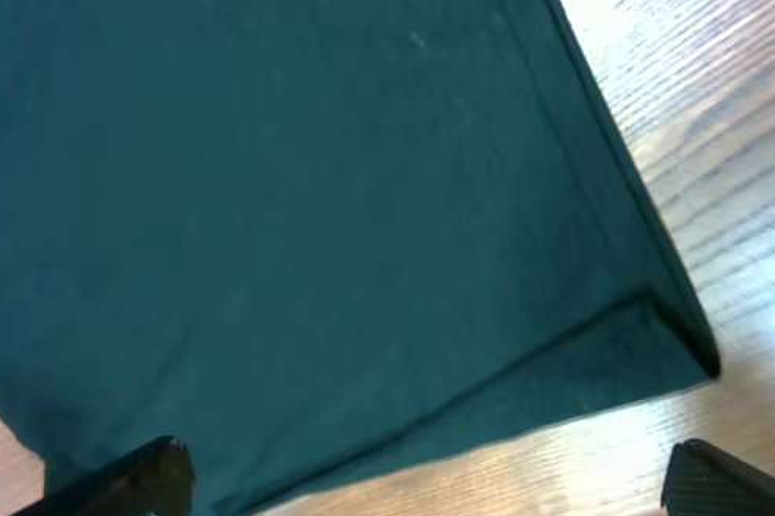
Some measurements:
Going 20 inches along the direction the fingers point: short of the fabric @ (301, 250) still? nope
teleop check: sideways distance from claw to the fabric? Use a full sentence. Laterally, the fabric lies away from the gripper tips by 2.9 inches left.
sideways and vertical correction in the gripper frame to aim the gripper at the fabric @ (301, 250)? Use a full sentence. To center the fabric @ (301, 250) on the tool axis, the gripper moves 2.9 inches left and 1.4 inches down.
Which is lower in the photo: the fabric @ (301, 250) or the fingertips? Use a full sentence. The fingertips are lower in the photo.
